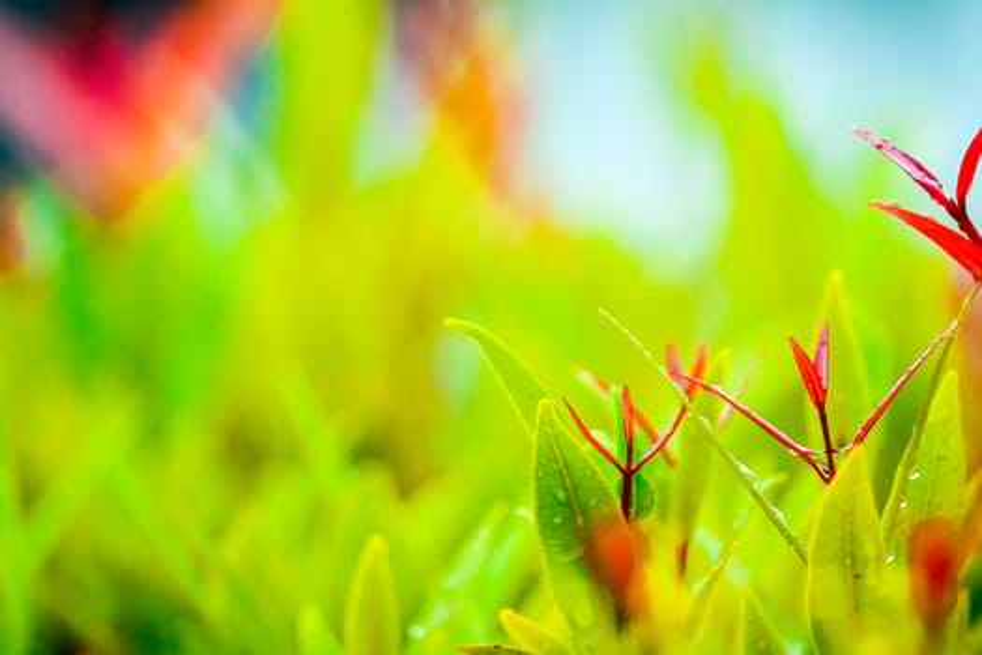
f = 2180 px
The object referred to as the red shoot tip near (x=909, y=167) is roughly 0.024 meters long.
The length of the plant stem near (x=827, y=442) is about 0.014 meters.
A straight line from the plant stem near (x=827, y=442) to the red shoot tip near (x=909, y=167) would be 0.054 meters long.
